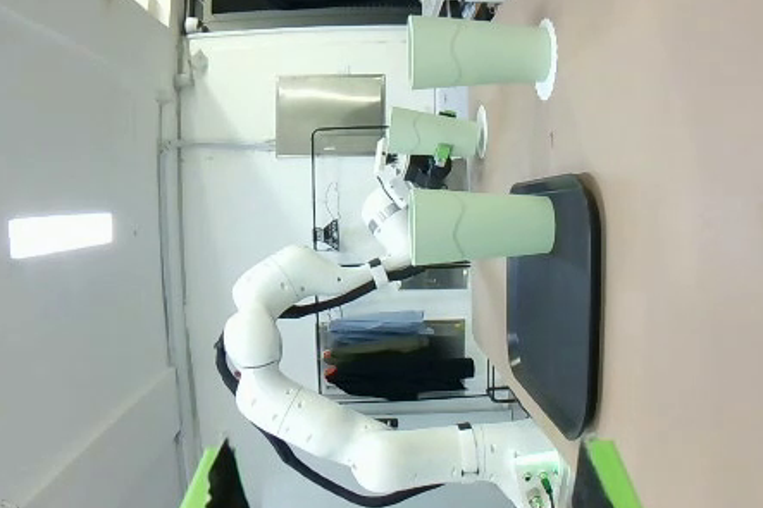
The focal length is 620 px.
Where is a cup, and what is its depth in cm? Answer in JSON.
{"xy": [459, 226], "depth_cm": 65.9}
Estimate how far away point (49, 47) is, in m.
2.439
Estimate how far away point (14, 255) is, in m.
2.318
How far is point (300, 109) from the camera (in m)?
4.257
